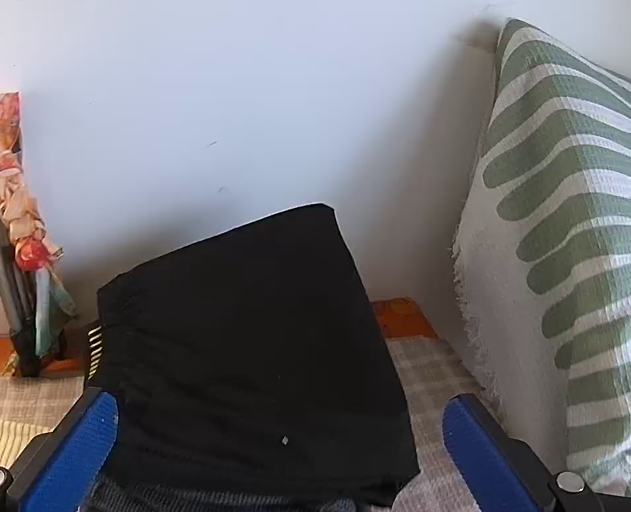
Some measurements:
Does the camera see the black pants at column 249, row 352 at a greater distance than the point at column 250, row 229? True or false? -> false
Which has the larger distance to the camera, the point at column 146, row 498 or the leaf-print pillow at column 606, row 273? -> the leaf-print pillow at column 606, row 273
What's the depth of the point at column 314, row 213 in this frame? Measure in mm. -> 350 millimeters
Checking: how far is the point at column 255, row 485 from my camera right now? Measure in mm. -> 219 millimeters
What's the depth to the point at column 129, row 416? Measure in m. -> 0.225 meters
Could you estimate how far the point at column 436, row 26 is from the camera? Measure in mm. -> 416 millimeters
